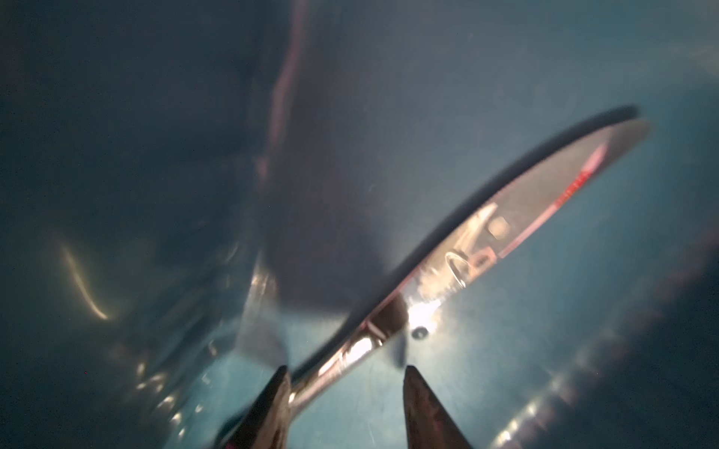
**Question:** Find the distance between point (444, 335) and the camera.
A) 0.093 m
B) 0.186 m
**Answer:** A

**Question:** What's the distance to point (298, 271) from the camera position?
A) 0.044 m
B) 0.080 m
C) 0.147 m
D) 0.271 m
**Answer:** B

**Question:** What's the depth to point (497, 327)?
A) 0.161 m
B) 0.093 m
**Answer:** B

